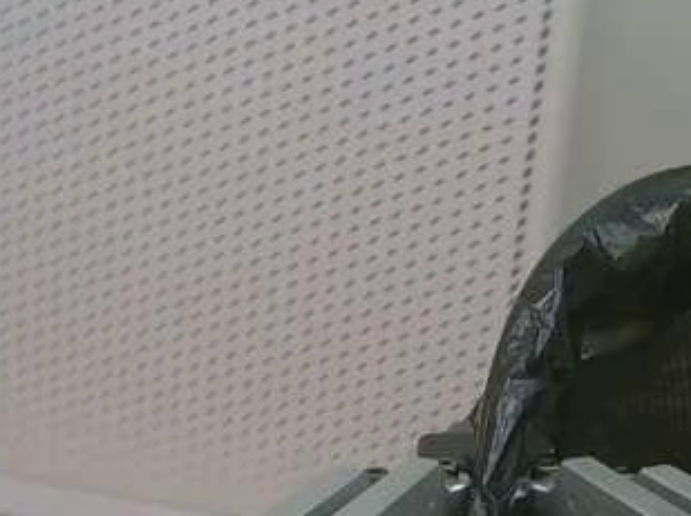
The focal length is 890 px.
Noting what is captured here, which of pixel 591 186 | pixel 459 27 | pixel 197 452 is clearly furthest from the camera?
pixel 591 186

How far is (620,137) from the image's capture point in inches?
46.64

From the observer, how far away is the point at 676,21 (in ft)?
3.726

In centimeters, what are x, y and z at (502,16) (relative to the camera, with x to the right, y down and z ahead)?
(12.5, -19.2, 69.0)

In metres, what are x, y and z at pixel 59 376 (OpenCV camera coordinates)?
(-0.267, 0.112, 0.864)

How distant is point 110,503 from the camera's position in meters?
0.875

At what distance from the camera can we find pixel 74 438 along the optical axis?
2.862 feet

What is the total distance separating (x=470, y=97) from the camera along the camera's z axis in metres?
0.708

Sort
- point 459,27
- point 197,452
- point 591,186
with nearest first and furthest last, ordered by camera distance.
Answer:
point 459,27 < point 197,452 < point 591,186

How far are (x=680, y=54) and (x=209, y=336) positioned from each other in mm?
746

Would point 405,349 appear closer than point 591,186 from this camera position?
Yes

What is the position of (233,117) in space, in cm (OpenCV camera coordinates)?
(-9.4, -12.0, 76.6)

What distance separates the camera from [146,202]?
804 millimetres

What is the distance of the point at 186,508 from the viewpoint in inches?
33.55

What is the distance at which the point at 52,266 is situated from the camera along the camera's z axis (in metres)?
0.842

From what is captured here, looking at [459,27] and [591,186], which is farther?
[591,186]

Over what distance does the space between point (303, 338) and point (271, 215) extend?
0.112 metres

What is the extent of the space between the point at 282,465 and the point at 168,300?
0.182m

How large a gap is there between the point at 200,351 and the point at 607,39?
0.710 meters

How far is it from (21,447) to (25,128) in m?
0.310

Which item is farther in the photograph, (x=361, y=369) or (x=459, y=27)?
(x=361, y=369)

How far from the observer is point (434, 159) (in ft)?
2.379

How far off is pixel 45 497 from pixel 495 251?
0.507 meters
